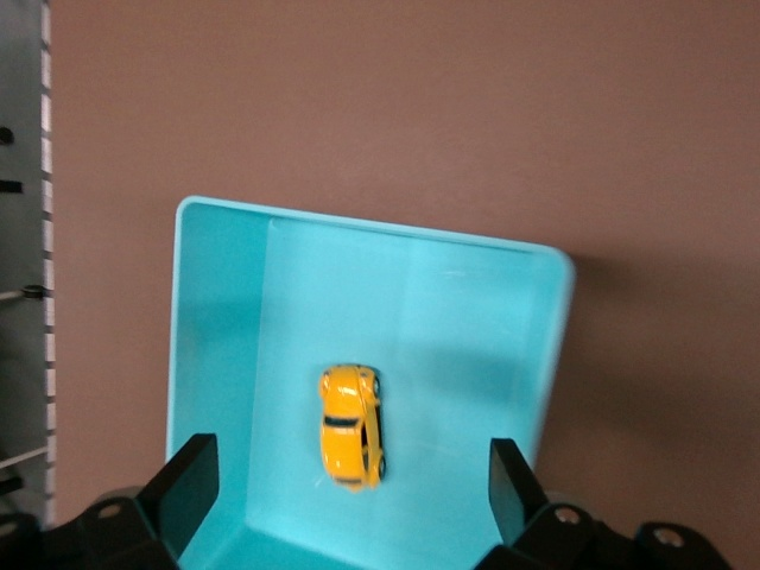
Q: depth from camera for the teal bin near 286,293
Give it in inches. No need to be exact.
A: about 15 in
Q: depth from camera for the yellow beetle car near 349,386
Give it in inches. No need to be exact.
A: about 14 in
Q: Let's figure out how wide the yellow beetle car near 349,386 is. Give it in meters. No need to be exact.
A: about 0.05 m
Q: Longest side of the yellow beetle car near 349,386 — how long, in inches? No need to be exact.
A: about 4 in
